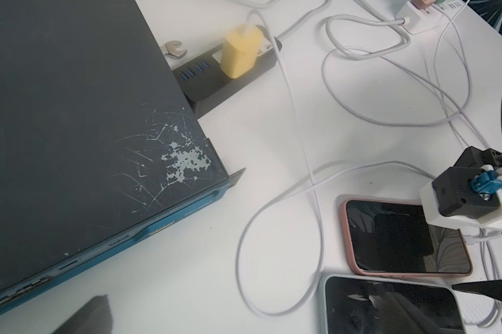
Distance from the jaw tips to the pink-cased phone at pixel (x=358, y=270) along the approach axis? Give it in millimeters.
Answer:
135 millimeters
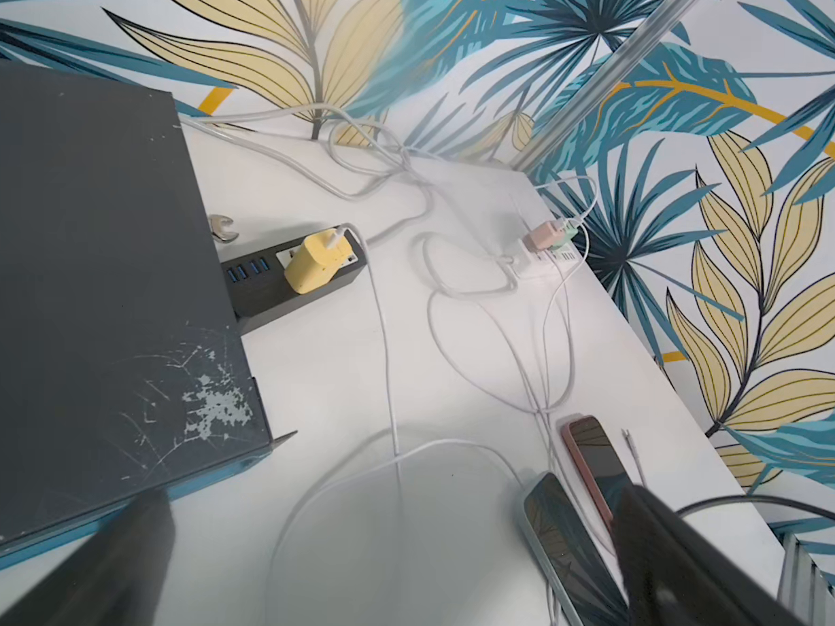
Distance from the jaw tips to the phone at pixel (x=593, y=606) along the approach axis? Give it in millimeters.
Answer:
156 millimeters
